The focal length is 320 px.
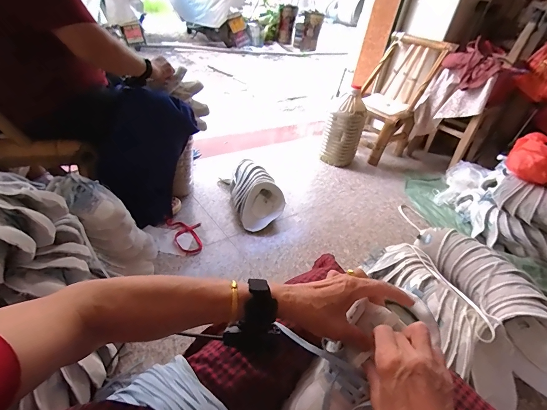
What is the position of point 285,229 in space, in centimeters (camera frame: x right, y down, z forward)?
(5.0, 10.1, 128.5)

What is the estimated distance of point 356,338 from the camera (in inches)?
15.44

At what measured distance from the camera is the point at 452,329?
0.709m

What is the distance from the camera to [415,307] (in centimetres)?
41.7

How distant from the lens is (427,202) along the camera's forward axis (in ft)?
5.108

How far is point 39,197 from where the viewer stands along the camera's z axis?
2.171 ft

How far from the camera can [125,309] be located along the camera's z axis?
302 mm

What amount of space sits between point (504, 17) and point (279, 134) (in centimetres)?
137.2

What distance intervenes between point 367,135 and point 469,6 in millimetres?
805

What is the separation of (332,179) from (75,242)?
1.211m

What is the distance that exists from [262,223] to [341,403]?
0.896m

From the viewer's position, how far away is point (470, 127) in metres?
1.681

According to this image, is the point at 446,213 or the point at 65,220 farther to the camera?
the point at 446,213

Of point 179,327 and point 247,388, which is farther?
point 247,388

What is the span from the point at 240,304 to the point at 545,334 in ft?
2.670

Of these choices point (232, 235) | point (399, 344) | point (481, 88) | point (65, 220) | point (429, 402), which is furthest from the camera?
point (481, 88)

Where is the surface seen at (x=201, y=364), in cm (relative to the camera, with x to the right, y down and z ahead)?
(-9.5, 21.0, 40.4)

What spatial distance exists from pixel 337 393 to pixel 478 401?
0.161 metres

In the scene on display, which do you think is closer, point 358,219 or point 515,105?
point 358,219

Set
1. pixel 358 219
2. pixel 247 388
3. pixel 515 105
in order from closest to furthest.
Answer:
1. pixel 247 388
2. pixel 358 219
3. pixel 515 105

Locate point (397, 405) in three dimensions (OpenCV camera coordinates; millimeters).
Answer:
(115, 187, 289)

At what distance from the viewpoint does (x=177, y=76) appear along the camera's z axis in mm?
1153

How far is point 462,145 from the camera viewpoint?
1729 mm
